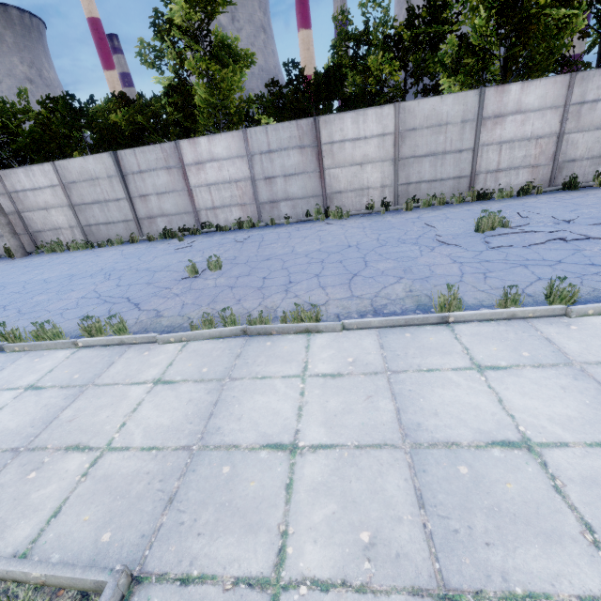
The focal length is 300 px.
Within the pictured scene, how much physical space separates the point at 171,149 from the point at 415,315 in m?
12.5

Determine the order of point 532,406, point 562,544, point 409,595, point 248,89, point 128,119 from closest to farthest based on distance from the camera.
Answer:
point 409,595
point 562,544
point 532,406
point 128,119
point 248,89

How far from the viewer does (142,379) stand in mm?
4098

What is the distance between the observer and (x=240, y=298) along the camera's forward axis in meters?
6.19

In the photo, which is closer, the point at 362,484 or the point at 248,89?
the point at 362,484

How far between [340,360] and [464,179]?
11.3 metres

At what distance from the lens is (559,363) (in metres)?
3.31

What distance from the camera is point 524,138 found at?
11.1 metres

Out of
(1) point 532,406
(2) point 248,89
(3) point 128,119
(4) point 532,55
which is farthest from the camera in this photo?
(2) point 248,89

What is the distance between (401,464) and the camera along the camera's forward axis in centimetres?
252

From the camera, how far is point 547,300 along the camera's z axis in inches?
175

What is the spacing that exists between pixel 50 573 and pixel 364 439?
246cm

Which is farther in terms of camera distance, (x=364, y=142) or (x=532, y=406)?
(x=364, y=142)

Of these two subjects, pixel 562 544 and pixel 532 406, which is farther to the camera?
pixel 532 406

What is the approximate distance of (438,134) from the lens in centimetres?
1120

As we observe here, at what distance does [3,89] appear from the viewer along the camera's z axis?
73438 mm

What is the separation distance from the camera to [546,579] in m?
1.77

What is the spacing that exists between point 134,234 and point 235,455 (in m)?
13.3

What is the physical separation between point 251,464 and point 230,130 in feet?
48.3

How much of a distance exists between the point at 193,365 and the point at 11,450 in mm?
2027

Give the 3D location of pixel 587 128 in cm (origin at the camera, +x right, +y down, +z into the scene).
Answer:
(1029, -618, 1077)

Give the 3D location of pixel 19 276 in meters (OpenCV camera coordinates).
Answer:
(-10.01, -0.85, 10.70)

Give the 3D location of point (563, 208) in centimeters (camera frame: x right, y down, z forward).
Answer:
(784, -273, 895)
